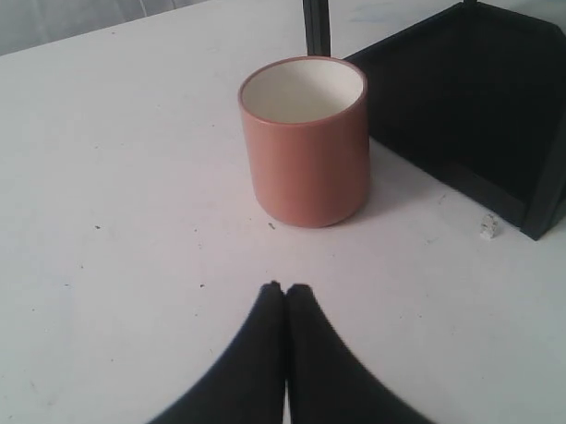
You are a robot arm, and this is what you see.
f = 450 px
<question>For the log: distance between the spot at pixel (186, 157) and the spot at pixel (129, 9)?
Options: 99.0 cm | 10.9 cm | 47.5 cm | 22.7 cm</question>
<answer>47.5 cm</answer>
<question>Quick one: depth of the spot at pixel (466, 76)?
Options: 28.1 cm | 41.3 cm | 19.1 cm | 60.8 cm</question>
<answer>41.3 cm</answer>
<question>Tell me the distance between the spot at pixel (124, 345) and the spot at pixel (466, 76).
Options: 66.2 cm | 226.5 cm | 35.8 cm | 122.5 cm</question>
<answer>35.8 cm</answer>
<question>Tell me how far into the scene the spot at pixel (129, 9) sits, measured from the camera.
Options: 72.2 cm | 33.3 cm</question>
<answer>72.2 cm</answer>
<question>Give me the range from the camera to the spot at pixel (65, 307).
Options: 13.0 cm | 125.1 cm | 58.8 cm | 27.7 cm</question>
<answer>27.7 cm</answer>
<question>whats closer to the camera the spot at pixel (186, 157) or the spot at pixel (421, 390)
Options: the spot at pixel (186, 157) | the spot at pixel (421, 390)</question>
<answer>the spot at pixel (421, 390)</answer>
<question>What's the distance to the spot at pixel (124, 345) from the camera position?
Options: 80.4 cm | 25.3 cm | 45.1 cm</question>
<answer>25.3 cm</answer>
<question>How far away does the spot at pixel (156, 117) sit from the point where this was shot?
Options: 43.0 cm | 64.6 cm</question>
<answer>43.0 cm</answer>
